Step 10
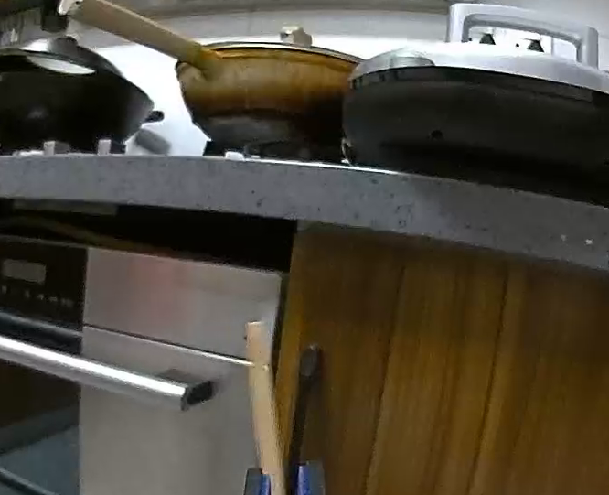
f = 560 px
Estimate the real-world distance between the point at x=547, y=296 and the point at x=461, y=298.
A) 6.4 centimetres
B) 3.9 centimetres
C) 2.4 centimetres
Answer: A
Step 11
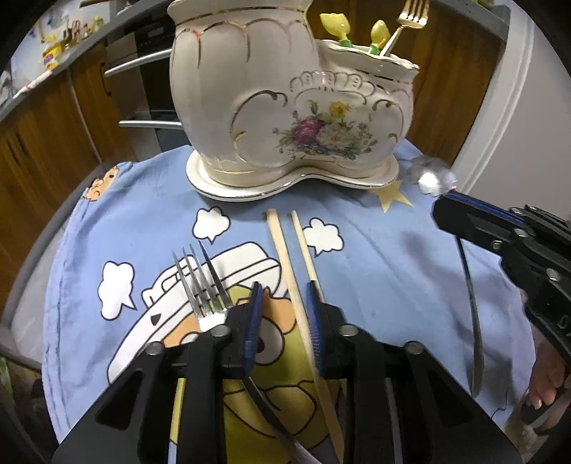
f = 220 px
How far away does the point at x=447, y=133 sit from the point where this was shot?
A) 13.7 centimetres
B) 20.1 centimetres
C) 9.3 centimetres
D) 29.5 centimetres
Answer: D
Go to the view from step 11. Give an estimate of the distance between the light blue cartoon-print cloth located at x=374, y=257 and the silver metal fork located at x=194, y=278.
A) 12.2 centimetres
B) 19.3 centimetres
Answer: A
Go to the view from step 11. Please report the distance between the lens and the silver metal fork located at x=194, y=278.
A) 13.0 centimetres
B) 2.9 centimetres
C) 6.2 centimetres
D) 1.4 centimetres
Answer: A
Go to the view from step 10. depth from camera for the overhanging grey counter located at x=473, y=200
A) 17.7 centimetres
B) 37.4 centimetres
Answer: B
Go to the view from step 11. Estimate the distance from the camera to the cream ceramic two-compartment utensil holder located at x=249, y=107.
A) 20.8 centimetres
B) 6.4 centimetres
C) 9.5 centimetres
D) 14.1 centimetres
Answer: C
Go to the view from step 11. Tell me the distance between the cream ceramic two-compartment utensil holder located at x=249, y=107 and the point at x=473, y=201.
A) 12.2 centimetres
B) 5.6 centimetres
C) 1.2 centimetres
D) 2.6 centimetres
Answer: A
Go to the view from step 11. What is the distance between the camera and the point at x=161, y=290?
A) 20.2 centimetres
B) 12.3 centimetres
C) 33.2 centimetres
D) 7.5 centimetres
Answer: B
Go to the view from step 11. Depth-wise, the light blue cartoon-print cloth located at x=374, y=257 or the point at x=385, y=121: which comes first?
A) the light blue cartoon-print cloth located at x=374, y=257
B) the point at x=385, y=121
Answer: B
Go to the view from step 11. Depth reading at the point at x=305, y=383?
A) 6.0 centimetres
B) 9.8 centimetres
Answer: B
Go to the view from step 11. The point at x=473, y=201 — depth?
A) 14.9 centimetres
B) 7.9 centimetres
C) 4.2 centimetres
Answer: B
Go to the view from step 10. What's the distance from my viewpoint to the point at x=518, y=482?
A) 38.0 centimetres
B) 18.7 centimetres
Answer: A
